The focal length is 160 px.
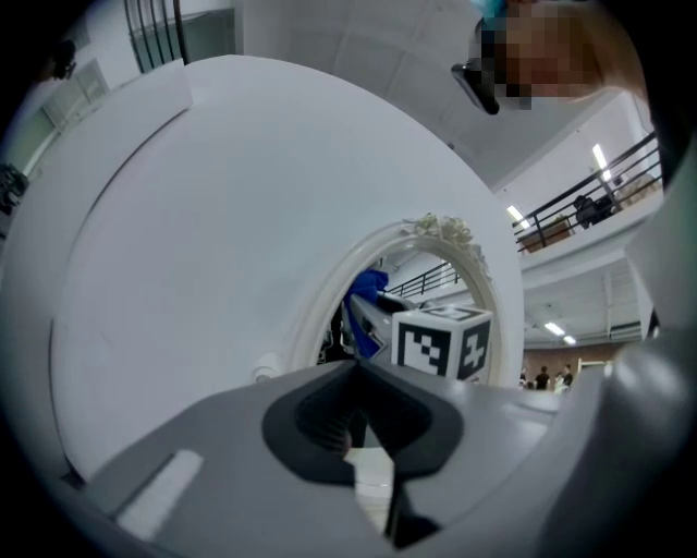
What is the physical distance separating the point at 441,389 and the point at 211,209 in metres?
0.45

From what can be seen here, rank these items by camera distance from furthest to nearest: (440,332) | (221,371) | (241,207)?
1. (241,207)
2. (221,371)
3. (440,332)

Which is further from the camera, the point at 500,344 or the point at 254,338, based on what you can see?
the point at 500,344

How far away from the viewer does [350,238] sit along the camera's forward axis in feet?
1.06

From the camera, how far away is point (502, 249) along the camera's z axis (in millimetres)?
526

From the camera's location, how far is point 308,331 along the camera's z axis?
0.24 m

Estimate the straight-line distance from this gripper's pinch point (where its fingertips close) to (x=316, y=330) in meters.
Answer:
0.15

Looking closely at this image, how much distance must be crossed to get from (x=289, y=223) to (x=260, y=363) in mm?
255

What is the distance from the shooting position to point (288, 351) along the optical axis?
229mm

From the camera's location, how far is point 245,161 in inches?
12.70

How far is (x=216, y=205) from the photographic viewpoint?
0.912ft

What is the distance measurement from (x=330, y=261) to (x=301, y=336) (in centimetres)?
14.1

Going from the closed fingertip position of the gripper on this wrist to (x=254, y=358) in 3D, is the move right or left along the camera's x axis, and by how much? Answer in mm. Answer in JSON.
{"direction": "left", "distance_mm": 167}

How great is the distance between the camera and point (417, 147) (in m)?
0.55

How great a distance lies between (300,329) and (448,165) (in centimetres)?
84.6

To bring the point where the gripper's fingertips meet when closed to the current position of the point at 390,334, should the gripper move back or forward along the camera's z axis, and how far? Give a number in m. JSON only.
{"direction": "forward", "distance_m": 0.076}

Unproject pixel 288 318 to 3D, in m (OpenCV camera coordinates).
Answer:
(-0.107, 0.066, 0.260)

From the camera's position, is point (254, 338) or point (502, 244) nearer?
point (254, 338)

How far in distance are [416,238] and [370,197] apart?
148 millimetres

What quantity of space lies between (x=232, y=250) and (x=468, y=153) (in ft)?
15.75

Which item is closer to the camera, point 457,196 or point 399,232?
point 399,232

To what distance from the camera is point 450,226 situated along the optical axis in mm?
350

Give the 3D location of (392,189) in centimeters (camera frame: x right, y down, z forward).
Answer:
(11.0, -24.6, 40.6)

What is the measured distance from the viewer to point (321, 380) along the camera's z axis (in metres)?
0.08

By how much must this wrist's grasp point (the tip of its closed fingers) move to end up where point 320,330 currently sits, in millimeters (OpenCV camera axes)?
(-56, 25, 133)

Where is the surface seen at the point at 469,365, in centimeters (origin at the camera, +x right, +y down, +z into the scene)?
(10.8, 7.9, 12.2)

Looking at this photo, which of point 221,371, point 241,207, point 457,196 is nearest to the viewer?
point 221,371
